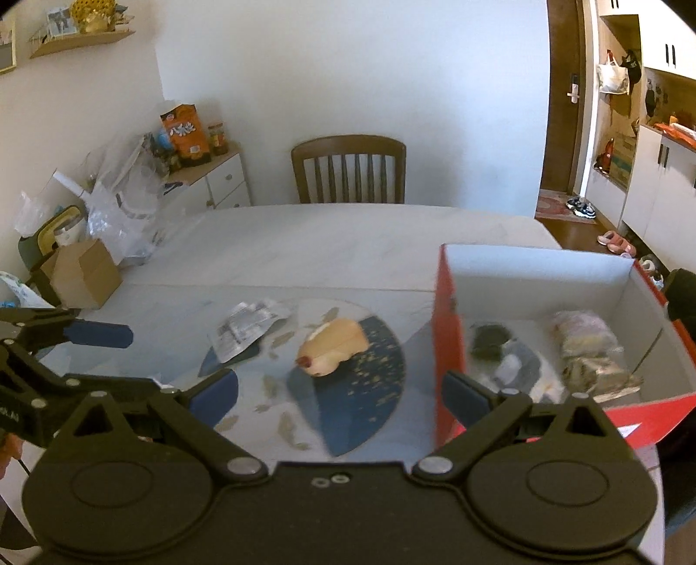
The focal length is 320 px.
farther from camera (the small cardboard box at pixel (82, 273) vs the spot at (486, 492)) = small cardboard box at pixel (82, 273)
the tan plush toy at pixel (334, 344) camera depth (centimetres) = 33.5
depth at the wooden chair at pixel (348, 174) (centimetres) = 128.8
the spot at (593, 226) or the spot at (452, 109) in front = spot at (452, 109)
